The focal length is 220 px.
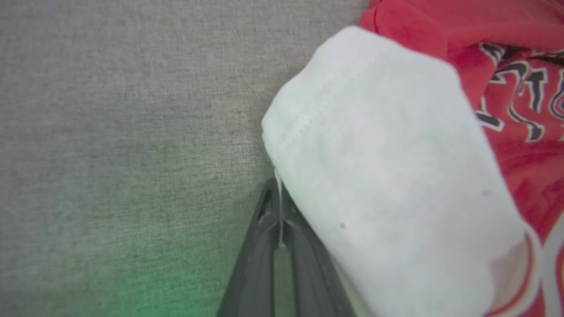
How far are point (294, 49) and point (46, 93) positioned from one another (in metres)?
0.116

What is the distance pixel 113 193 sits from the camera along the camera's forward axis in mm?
83

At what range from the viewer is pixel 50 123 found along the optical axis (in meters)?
0.085

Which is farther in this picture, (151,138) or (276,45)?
(276,45)

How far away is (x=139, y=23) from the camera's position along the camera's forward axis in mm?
104

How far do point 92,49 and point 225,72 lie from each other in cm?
6.3

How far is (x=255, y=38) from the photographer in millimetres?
111

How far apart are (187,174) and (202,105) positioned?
1.24 inches

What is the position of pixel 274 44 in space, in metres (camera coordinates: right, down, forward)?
(-0.003, -0.056, 0.112)

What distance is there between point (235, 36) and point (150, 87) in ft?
0.160

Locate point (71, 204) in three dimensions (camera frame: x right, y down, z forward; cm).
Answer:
(-8.1, 2.0, 8.0)

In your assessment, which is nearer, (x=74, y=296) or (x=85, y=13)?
(x=74, y=296)

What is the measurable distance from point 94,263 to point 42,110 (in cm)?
6.8

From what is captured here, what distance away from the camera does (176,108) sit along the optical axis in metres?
0.095

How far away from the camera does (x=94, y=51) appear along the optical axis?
3.80 inches

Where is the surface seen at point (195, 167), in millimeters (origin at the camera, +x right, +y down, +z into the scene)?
(-36, 7, 91)

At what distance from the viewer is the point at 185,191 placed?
8.8 cm

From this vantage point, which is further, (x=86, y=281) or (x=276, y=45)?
(x=276, y=45)

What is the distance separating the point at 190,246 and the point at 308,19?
0.129 meters

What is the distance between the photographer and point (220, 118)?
9.7 cm

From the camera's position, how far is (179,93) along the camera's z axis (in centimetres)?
9.7
